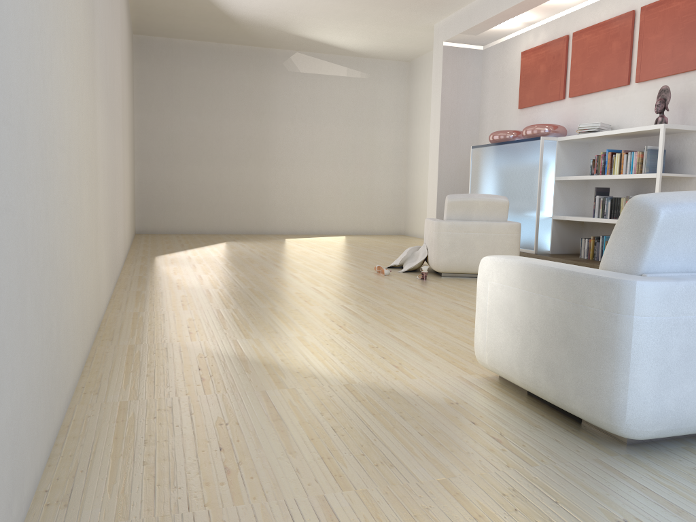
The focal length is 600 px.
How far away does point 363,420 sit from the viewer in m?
2.18

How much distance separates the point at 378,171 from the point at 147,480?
1118 centimetres

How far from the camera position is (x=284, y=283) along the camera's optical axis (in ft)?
18.0

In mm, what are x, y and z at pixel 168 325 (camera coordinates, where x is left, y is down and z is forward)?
(1077, 390, 3624)

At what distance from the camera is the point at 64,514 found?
1.50 metres

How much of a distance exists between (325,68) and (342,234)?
10.9ft

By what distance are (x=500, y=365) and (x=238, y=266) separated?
4564 millimetres

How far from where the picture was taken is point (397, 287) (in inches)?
213

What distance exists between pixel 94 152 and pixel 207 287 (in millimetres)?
1975

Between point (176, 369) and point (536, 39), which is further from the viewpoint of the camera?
point (536, 39)

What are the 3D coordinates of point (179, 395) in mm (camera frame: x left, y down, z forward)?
(671, 534, 2396)

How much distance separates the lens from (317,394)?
2448mm

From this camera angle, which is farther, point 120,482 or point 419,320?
point 419,320

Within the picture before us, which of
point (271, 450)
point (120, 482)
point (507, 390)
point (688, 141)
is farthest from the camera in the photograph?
point (688, 141)

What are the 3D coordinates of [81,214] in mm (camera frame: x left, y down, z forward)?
(1200, -210, 2718)

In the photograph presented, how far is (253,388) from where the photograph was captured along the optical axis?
250 centimetres

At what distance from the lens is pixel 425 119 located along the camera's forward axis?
38.5 feet

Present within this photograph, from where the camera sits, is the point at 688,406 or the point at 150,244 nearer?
the point at 688,406

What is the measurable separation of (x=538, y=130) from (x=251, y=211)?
615 cm

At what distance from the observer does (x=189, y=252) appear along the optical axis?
8023 mm

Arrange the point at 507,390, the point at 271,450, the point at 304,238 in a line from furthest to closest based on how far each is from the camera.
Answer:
the point at 304,238 → the point at 507,390 → the point at 271,450

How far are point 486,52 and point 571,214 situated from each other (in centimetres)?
355

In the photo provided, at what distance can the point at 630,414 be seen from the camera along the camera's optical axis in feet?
6.22
